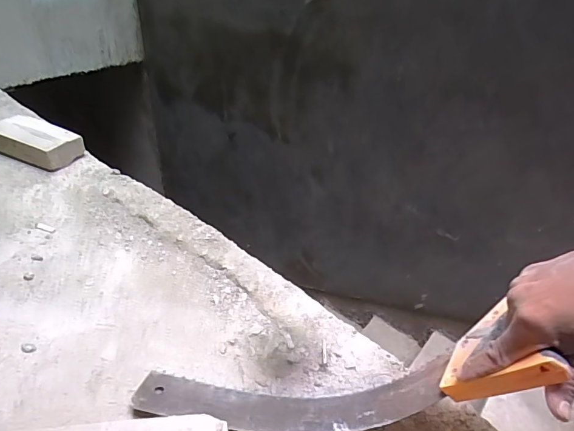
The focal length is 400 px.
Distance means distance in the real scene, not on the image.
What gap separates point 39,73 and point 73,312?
195.2cm

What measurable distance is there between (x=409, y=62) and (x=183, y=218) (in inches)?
42.33

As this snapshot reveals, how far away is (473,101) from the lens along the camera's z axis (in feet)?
4.561

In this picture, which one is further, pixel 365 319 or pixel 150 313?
pixel 365 319

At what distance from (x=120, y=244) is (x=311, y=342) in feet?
1.259

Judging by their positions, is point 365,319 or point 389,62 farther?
point 365,319

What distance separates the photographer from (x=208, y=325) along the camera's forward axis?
576mm

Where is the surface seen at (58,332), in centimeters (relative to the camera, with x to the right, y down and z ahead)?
(-31.8, 16.3, 55.2)

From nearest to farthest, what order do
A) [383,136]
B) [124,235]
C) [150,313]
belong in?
[150,313] → [124,235] → [383,136]

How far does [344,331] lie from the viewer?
1.833 ft

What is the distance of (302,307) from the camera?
588 mm

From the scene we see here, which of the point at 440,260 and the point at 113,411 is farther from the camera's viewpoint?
the point at 440,260

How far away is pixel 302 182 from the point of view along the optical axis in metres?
1.924

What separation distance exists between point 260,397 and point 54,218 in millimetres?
533

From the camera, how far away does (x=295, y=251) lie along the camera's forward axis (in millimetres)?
2131

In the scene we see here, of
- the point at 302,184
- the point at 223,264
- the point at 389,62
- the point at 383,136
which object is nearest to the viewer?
the point at 223,264

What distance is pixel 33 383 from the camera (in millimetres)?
492

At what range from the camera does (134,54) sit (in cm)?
221.1

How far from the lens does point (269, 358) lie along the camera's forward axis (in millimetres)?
538

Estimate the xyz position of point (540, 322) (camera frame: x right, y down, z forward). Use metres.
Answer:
(0.190, 0.080, 0.306)

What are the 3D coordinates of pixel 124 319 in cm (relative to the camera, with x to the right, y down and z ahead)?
(-23.5, 15.1, 57.8)

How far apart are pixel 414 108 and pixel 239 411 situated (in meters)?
1.386

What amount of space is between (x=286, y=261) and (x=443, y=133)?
1.055m
